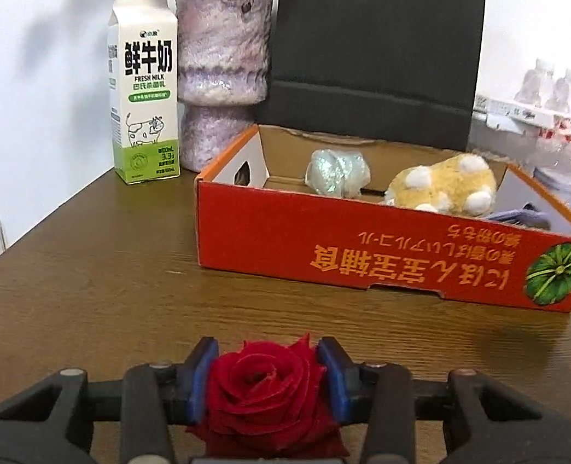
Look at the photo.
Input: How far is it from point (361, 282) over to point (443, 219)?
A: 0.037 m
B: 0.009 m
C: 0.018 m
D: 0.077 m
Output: D
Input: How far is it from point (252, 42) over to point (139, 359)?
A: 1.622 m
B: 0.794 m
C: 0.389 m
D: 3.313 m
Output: C
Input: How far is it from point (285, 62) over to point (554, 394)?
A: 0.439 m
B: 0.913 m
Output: A
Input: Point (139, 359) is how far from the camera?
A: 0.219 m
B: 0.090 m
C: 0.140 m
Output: A
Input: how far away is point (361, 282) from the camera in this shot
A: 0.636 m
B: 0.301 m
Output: B
